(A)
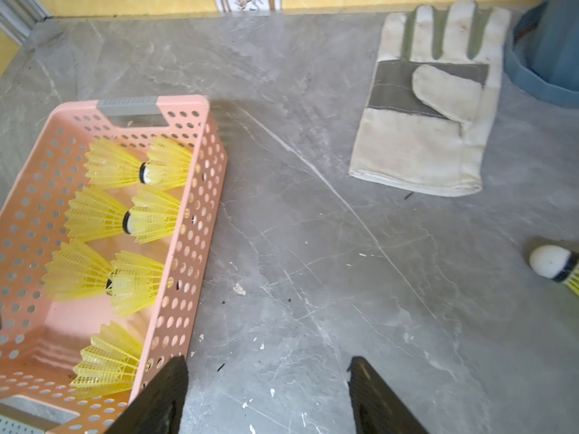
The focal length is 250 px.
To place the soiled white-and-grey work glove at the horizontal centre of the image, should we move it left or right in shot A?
left

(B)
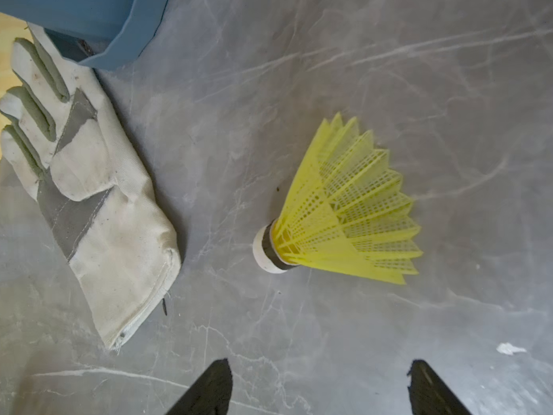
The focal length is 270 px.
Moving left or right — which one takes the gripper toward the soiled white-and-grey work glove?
left

